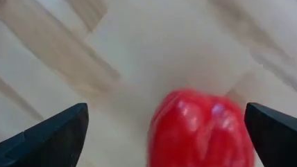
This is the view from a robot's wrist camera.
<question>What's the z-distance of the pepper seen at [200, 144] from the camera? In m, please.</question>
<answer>Roughly 0.134 metres.</answer>
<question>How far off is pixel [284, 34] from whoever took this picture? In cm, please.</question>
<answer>Approximately 18.1 centimetres.</answer>
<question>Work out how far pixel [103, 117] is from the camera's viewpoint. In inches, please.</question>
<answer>Around 8.6 inches.</answer>
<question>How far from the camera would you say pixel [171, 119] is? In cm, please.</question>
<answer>I'd say 13.9 centimetres.</answer>
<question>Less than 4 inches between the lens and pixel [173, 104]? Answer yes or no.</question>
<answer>no</answer>
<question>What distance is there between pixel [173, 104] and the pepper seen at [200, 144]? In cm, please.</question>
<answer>It's about 2.9 centimetres.</answer>
